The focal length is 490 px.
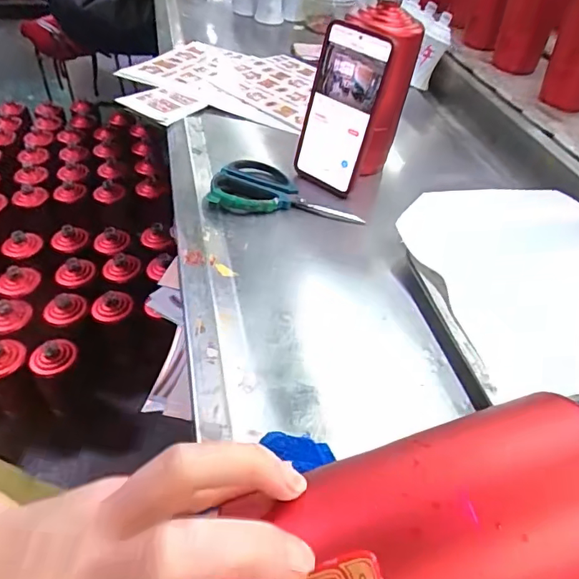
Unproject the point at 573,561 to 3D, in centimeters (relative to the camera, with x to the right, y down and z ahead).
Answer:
(10.7, 10.2, 18.4)

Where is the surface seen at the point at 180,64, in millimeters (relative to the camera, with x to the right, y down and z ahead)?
(-170, -351, 754)

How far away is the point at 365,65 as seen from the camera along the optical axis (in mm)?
481

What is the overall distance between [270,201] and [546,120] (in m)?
0.493

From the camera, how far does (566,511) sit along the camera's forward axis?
190 millimetres

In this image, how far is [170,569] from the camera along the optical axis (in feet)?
0.491

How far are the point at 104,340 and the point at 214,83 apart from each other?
26.52 inches

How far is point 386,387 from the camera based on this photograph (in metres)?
0.381

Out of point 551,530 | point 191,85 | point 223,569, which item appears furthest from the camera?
point 191,85

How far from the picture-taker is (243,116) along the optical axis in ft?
2.229

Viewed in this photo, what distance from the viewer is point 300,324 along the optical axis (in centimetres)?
40.6

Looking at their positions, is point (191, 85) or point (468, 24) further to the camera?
point (468, 24)

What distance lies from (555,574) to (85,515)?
176mm

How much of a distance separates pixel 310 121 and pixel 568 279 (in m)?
0.327

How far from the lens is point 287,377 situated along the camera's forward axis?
37.0cm

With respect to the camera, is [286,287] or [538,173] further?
[538,173]

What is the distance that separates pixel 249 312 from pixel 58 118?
1369 mm

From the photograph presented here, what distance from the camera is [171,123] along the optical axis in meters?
0.622

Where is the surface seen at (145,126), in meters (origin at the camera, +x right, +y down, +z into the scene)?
(-0.420, -0.477, 1.424)

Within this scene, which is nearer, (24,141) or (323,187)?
(323,187)

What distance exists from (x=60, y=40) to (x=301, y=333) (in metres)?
1.532

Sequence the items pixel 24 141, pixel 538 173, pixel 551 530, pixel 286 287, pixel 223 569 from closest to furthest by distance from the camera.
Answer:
pixel 223 569, pixel 551 530, pixel 286 287, pixel 538 173, pixel 24 141

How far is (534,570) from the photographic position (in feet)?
0.602
